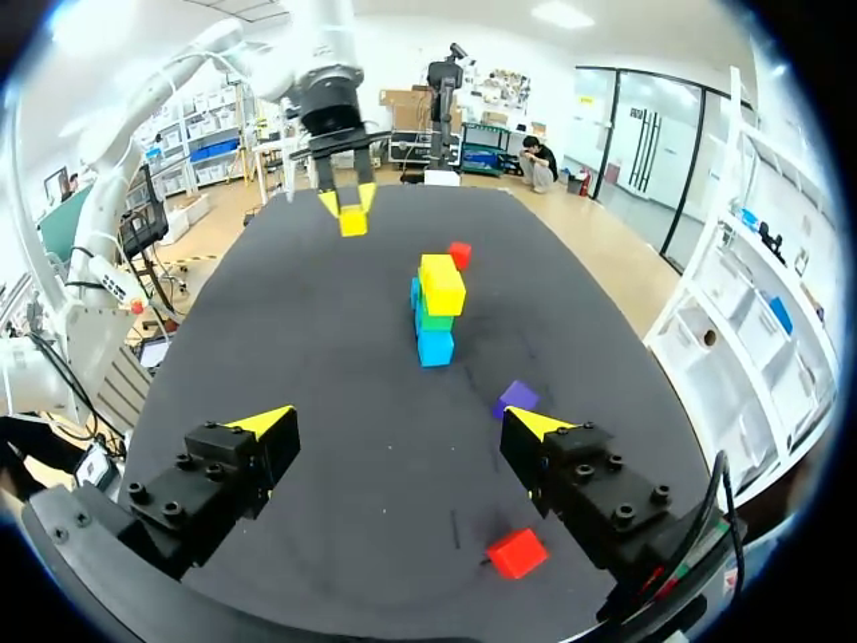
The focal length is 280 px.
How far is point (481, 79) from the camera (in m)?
3.18
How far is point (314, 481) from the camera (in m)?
0.19
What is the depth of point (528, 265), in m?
0.45
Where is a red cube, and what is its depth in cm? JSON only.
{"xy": [459, 251], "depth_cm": 41.3}
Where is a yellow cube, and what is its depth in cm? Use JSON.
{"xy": [442, 280], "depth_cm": 25.3}
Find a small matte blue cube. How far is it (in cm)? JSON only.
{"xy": [435, 344], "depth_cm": 27.6}
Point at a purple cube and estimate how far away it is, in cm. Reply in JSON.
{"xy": [518, 395], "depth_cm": 23.2}
